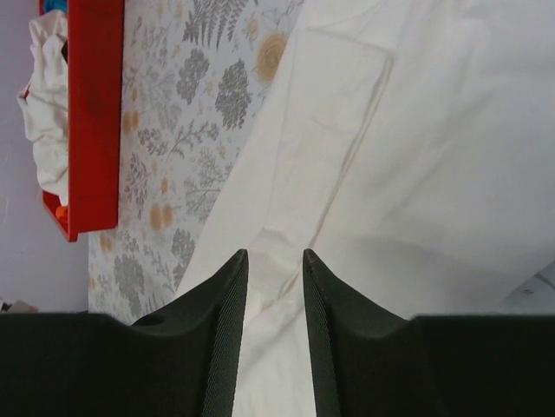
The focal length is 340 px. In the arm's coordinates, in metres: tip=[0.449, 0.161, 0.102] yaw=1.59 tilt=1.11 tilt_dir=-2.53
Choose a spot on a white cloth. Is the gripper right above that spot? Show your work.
White cloth: pixel (411, 171)
Where the gripper would land: (380, 241)
Gap right in the image ~ 0.017 m
Gap up in the image ~ 0.041 m
Image right, in the arm's axes = (cos(yaw), sin(yaw)) = (cos(1.59), sin(1.59)) = (-0.019, 1.000)
Image up, in the arm's axes = (-sin(yaw), cos(yaw)) = (-1.000, -0.019)
Move = gap right * image right + gap up * image up = 0.017 * (-0.019, 1.000) + 0.041 * (-1.000, -0.019) = (-0.041, 0.016) m
New position = tip + move = (0.449, 0.161) + (-0.041, 0.016) = (0.408, 0.177) m
Length of the move = sqrt((-0.041)**2 + 0.016**2) = 0.044 m
Lined up (within 0.02 m)? 0.044 >= 0.02, so no
